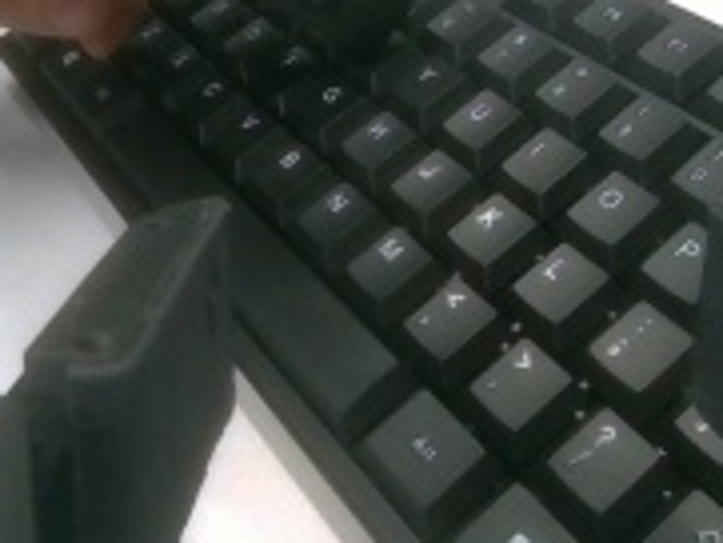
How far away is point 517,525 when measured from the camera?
13.7cm

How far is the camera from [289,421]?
16.6 cm

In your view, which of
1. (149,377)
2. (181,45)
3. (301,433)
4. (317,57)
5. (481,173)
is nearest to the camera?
(149,377)

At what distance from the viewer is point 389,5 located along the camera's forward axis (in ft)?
0.63

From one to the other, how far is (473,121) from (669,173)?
43mm

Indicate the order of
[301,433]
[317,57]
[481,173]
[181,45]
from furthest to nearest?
[181,45], [317,57], [481,173], [301,433]

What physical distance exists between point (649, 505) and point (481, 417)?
0.100 ft

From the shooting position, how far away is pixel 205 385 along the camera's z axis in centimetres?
8.9

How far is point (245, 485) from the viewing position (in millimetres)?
175

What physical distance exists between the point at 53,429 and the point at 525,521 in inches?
3.47

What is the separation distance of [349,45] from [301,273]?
0.06m

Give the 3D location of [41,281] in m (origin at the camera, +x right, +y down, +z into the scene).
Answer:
(-0.081, 0.002, 0.224)

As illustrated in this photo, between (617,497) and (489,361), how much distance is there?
35mm

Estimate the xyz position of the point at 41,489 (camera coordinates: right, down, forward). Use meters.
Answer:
(-0.025, 0.017, 0.070)

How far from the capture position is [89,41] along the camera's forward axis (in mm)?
195

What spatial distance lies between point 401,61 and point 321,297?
68mm

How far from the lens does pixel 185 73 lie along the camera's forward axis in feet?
0.76

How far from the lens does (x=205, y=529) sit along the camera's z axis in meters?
0.17

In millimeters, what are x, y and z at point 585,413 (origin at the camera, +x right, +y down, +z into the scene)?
(38, 24, 149)

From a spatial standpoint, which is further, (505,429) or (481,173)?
(481,173)

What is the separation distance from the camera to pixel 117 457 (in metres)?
0.07

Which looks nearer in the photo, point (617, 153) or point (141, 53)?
point (617, 153)
